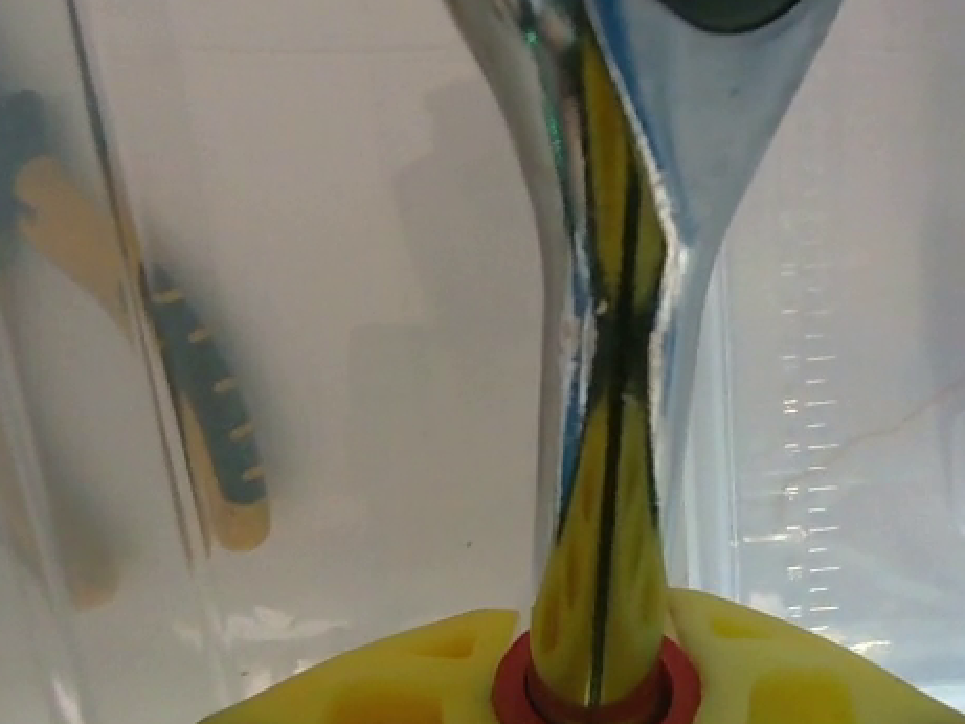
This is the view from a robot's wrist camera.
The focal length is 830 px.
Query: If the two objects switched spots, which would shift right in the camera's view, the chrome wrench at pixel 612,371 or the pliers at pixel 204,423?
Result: the pliers
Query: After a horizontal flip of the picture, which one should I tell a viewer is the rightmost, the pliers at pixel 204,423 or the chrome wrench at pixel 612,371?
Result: the pliers
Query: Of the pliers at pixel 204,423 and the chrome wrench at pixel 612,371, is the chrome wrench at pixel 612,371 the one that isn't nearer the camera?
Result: no
